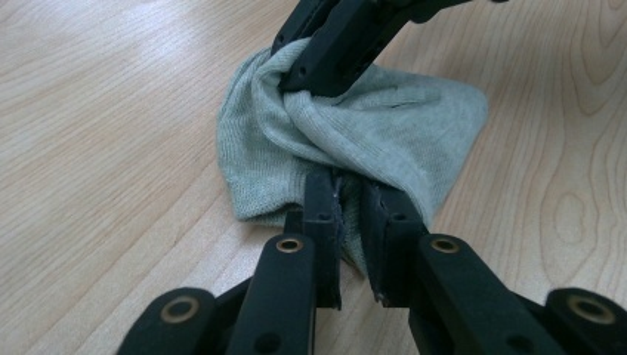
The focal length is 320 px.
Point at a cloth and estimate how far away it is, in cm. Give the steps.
Pixel: (392, 132)
Edge pixels: (218, 114), (455, 181)
Span in the image = sqrt((455 - 218)^2 + (181 - 114)^2) = 246 px
Actual span ≈ 8.5 cm
Depth = focal length * actual span / span in the image = 320 * 8.5 / 246 = 11.1 cm
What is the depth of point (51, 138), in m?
0.125
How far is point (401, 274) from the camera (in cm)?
7.7
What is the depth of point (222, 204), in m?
0.118
